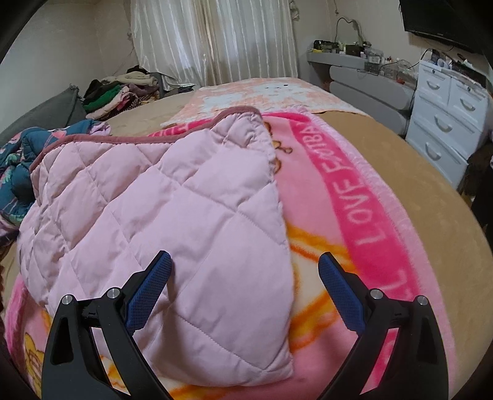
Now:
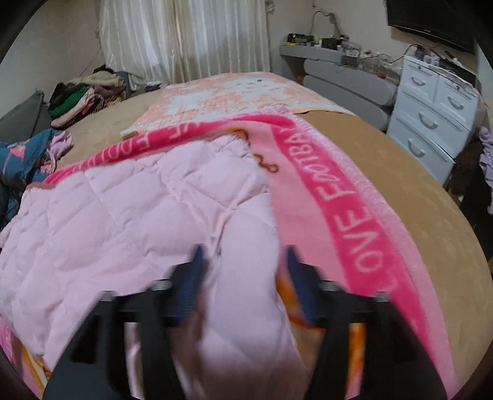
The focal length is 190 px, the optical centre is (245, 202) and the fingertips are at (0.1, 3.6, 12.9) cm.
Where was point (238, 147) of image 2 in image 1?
[261, 135]
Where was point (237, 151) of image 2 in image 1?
[259, 137]
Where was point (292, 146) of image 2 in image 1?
[305, 135]
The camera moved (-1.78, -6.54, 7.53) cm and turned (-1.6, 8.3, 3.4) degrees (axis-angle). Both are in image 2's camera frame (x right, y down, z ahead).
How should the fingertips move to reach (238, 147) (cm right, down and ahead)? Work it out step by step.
Same point in image 1: (261, 135)
Lens distortion: too large to triangulate
Depth ≈ 20.8 cm
Right of the camera = (x − centre x) × depth ÷ focal length = (238 − 245) × 20.8 ÷ 190 = -0.8 cm
Down from the camera = (y − centre y) × depth ÷ focal length = (147 − 202) × 20.8 ÷ 190 = -6.0 cm
Offset = (right, down, depth) − fingertips = (-0.8, -6.0, 20.8) − (0.1, 3.6, 12.9) = (-0.9, -9.6, 7.9) cm
Is that point where the fingertips would close? no
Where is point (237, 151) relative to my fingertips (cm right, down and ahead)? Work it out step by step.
Same point in image 1: (259, 137)
Lens distortion: too large to triangulate
Depth ≈ 20.1 cm
Right of the camera = (x − centre x) × depth ÷ focal length = (237 − 245) × 20.1 ÷ 190 = -0.8 cm
Down from the camera = (y − centre y) × depth ÷ focal length = (151 − 202) × 20.1 ÷ 190 = -5.4 cm
Offset = (right, down, depth) − fingertips = (-0.8, -5.4, 20.1) − (0.1, 3.6, 12.9) = (-0.9, -9.0, 7.2) cm
Is that point where the fingertips would close? no
